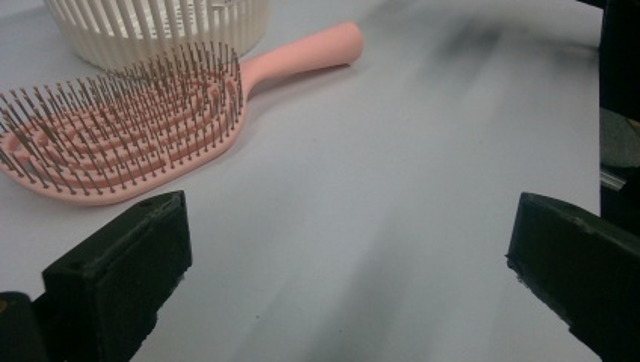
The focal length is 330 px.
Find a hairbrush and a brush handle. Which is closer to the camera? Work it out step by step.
Hairbrush: pixel (107, 133), depth ≈ 17.4 cm
Brush handle: pixel (328, 49), depth ≈ 23.0 cm
Comparison: 17.4 < 23.0
Closer: hairbrush
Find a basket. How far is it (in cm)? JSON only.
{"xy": [118, 32], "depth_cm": 18.4}
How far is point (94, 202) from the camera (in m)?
0.154
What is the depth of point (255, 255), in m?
0.155
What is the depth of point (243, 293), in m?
0.144
